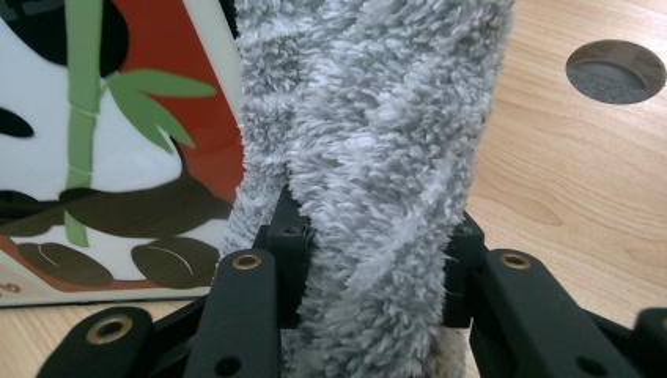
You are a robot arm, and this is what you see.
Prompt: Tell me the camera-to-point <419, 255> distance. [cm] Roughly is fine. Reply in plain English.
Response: 7 centimeters, roughly.

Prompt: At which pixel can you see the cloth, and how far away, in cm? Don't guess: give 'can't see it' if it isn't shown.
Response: <370, 142>, 7 centimeters

